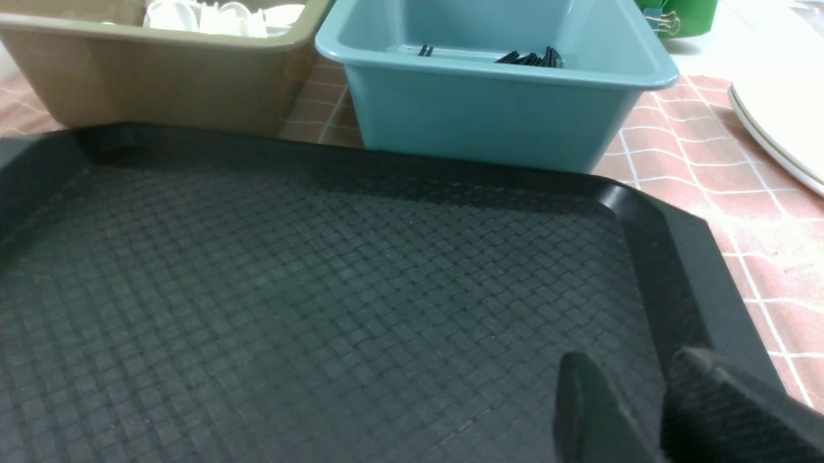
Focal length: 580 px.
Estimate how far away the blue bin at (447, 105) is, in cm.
34.6
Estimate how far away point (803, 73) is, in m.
0.52
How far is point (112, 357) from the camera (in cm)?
27.7
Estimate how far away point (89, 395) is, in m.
0.26
